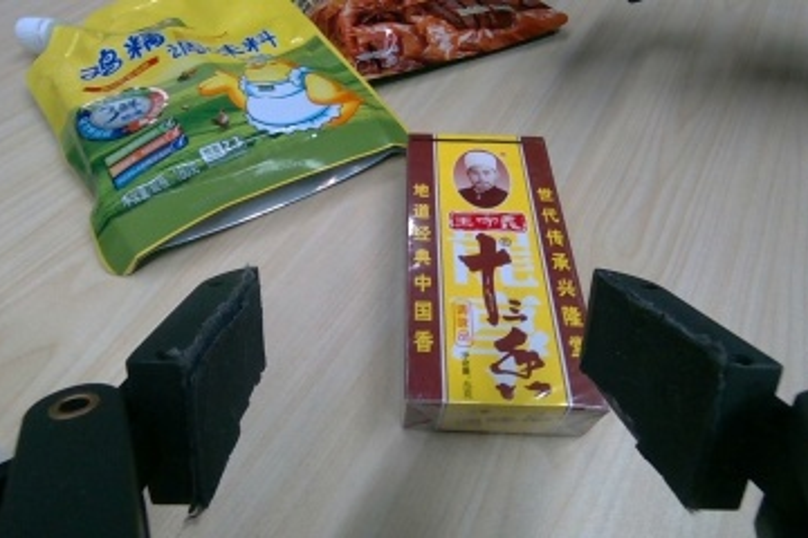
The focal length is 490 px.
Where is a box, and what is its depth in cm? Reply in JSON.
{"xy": [494, 379], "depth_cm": 13.9}
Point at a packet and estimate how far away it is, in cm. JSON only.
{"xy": [214, 115], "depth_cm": 21.2}
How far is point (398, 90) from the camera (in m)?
0.265
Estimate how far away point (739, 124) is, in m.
0.252
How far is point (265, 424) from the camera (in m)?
0.157
